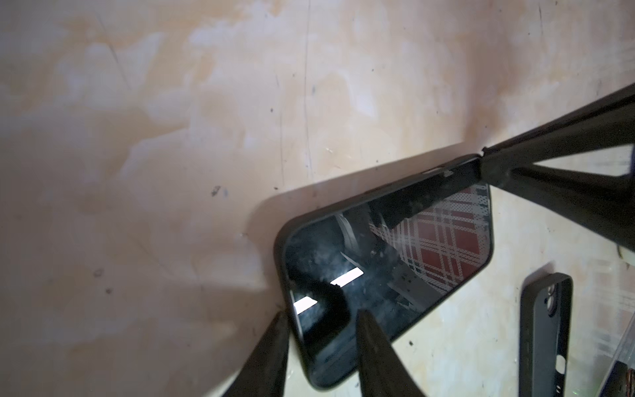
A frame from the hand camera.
Between the point at (325, 224) and the point at (404, 133), the one lying at greater depth is the point at (404, 133).
The picture puts the point at (150, 73) at a depth of 2.9 in.
From the lens, the point at (71, 122) is about 2.6 in away.
From the viewpoint of this photo, the point at (255, 244) is 3.6 in away.
From the viewpoint of this photo, the point at (350, 325) is 4.1 in away.
Along the camera's viewing axis, the point at (246, 261) is 3.6 in out.
